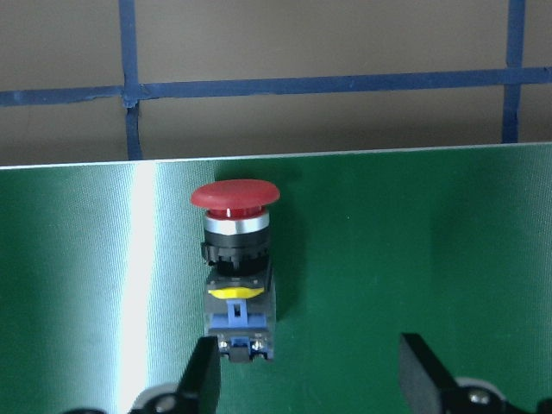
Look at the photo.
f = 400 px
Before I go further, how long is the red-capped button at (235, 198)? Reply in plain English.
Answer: Estimated 4.0 cm.
